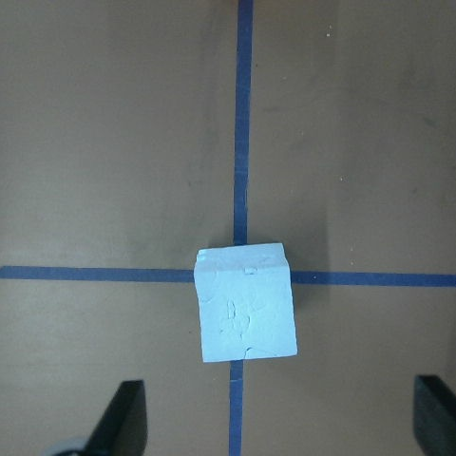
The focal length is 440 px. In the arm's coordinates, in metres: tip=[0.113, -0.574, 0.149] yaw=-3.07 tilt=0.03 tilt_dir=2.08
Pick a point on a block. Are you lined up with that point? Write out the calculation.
Block: pixel (243, 282)
Spot straight below the gripper: (262, 299)
Gap right in the image ~ -0.010 m
Gap up in the image ~ 0.011 m
Image right, in the arm's axes = (cos(yaw), sin(yaw)) = (cos(-3.07), sin(-3.07)) = (-0.997, -0.072)
Image up, in the arm's axes = (-sin(yaw), cos(yaw)) = (0.072, -0.997)
Move = gap right * image right + gap up * image up = -0.010 * (-0.997, -0.072) + 0.011 * (0.072, -0.997) = (0.011, -0.010) m
Target = tip + move = (0.113, -0.574) + (0.011, -0.010) = (0.124, -0.584) m
Length of the move = sqrt(0.011**2 + (-0.010)**2) = 0.015 m
Lined up (within 0.02 m)? 0.015 < 0.02, so yes
